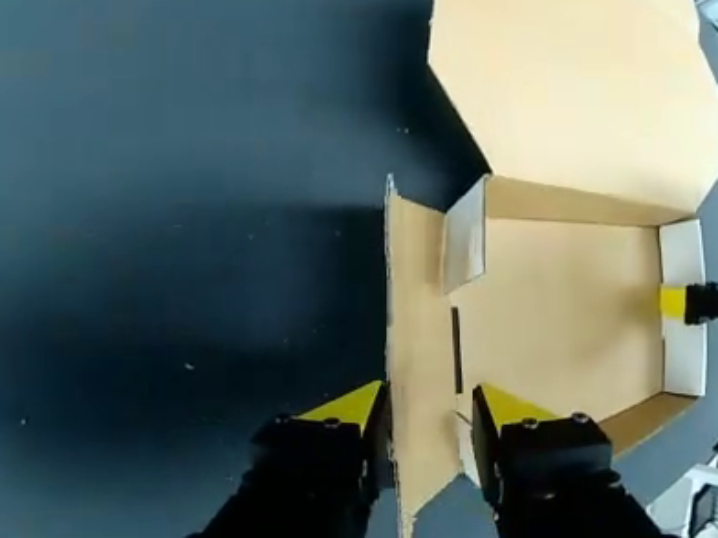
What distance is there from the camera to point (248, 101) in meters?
0.16

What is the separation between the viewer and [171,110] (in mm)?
154

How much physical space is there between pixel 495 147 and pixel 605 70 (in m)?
0.08

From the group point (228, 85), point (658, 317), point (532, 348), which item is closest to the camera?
point (228, 85)

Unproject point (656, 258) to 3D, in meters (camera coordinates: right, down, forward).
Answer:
(0.222, -0.005, 0.229)

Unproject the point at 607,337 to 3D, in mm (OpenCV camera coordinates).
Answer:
(156, 47, 208)

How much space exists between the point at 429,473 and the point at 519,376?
71mm

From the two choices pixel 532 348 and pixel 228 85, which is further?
pixel 532 348

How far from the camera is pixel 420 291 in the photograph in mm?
167

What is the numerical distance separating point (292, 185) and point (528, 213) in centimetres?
11.9

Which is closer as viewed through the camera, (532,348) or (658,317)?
(532,348)

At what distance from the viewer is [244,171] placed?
162 millimetres

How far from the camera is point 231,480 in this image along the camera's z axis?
150 mm

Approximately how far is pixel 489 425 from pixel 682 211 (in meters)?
0.22

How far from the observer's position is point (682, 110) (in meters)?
0.16

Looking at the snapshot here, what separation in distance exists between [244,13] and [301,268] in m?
0.14

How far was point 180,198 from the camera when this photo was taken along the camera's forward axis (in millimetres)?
154

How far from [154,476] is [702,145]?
0.37m

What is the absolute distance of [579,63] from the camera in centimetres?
13.6

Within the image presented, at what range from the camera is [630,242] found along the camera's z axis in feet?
0.72

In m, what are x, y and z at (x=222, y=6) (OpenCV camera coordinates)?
(-0.080, -0.134, 0.161)

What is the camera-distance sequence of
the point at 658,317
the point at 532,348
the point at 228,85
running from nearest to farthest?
the point at 228,85 → the point at 532,348 → the point at 658,317

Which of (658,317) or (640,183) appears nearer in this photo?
(640,183)
